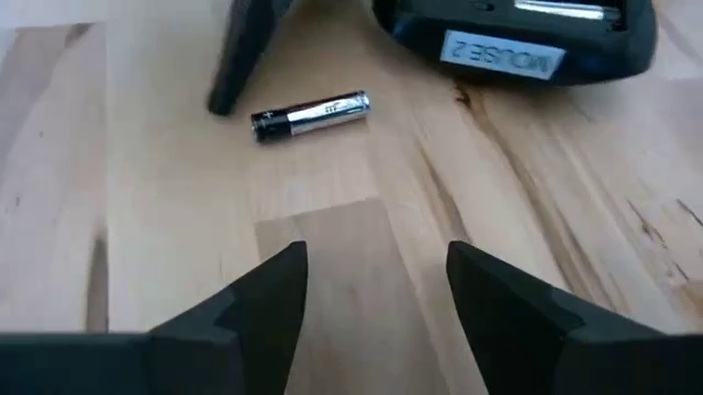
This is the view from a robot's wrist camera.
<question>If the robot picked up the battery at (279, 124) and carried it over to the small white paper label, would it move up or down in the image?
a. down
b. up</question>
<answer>b. up</answer>
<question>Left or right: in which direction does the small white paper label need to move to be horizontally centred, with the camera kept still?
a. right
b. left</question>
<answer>b. left</answer>
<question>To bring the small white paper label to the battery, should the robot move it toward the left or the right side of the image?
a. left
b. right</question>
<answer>a. left</answer>
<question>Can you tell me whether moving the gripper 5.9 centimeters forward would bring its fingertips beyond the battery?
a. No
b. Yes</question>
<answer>b. Yes</answer>
